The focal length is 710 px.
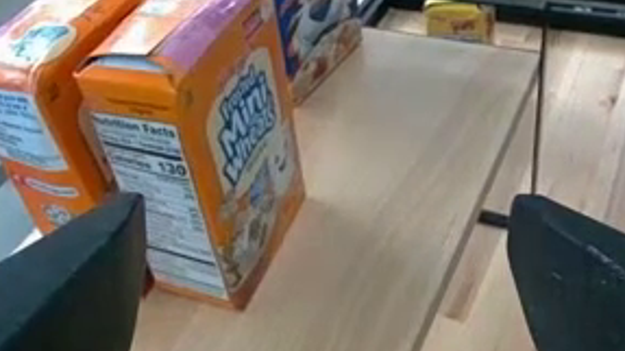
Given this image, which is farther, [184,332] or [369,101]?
[369,101]

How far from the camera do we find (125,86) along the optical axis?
222 millimetres

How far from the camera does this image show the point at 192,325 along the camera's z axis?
0.30m

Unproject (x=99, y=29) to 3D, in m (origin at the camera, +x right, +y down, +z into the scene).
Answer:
(-0.078, -0.053, 0.251)

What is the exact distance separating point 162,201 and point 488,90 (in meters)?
0.20

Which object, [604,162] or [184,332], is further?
[604,162]

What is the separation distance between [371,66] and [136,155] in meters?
0.20

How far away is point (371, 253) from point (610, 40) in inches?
17.09

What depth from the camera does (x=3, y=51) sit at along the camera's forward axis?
0.24 meters

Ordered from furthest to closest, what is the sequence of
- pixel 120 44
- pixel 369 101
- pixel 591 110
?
pixel 591 110 → pixel 369 101 → pixel 120 44

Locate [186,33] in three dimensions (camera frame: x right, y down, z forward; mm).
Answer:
(-42, -47, 229)

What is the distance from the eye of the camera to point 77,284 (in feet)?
0.25

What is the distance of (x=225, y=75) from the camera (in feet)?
0.79

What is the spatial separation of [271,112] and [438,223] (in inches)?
3.66

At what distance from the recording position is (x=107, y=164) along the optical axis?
264mm

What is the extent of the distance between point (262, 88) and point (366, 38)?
6.86 inches

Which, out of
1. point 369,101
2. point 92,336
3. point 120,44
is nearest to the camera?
point 92,336

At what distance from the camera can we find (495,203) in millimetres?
518

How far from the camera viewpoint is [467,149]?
0.35 m

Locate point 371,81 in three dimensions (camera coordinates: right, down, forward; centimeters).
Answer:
(3.3, -5.3, 39.8)

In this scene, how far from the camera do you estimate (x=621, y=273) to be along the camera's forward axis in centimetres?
8.1

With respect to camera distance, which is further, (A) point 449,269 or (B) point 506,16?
(B) point 506,16

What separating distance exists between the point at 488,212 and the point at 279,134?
0.26 meters
